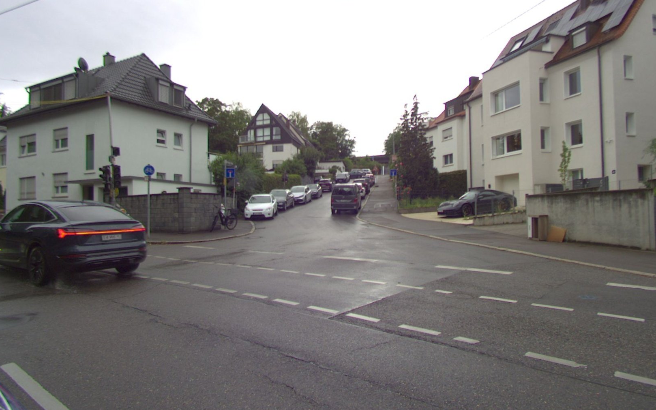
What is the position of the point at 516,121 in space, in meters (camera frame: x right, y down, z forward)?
(12.09, -5.24, 26.04)

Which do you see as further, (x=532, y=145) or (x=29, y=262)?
(x=532, y=145)

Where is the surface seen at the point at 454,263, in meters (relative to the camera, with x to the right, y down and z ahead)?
(2.82, 1.27, 9.08)

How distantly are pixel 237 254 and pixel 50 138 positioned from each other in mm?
22881

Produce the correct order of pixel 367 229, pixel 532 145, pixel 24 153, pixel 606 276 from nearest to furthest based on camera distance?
pixel 606 276 < pixel 367 229 < pixel 532 145 < pixel 24 153

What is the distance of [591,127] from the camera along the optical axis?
74.4 ft

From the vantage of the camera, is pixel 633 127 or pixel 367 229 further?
pixel 633 127

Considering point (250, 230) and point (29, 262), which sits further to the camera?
point (250, 230)

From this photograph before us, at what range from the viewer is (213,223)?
60.2ft

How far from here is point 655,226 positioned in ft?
33.5

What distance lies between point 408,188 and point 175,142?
17.2 m

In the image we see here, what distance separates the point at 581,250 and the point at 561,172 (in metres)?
16.4

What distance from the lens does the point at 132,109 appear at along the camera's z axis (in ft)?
83.3

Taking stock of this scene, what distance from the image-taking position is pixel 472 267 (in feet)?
28.0

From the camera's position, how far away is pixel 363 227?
66.6 ft

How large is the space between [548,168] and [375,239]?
16.4 metres

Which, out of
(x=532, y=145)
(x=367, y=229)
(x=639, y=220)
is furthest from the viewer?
(x=532, y=145)

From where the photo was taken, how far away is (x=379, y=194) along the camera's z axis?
44709 millimetres

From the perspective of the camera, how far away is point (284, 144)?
68.3m

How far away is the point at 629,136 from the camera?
21658 millimetres

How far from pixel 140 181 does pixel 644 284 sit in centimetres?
2191

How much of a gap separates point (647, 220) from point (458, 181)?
24420mm

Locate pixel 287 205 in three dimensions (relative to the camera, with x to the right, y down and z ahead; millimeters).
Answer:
(-3132, 30, 30922)
